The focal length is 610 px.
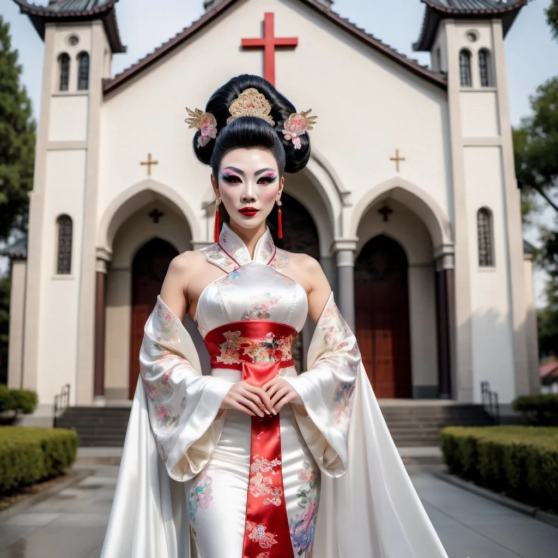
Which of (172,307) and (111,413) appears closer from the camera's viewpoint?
(172,307)

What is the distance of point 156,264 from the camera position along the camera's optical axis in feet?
54.6

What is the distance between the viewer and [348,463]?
2742 millimetres

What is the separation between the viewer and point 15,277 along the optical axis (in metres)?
14.9

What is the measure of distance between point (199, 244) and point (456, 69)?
7474 mm

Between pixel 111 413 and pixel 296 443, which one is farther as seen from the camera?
pixel 111 413

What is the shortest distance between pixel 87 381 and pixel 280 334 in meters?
12.0

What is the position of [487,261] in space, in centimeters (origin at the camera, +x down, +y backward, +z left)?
(-41, -1430, -487)

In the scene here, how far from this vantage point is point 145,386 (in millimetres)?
2584

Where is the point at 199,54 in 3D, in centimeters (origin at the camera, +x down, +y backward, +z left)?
(-542, -1482, 193)

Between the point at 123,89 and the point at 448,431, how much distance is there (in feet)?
35.6

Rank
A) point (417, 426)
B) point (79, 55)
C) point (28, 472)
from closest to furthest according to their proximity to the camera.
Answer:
1. point (28, 472)
2. point (417, 426)
3. point (79, 55)

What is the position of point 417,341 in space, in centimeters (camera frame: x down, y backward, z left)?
(163, -1586, -357)

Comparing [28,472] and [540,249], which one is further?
[540,249]

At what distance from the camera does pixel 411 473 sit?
30.6 feet

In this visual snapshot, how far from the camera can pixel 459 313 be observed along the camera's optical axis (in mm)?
13859

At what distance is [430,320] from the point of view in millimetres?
15922

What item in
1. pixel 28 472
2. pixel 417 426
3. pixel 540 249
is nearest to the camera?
pixel 28 472

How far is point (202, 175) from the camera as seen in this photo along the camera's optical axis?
570 inches

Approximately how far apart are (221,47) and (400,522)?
14.1 m

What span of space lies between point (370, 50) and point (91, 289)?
8726mm

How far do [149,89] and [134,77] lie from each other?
0.45m

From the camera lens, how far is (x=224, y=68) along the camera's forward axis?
14.8m
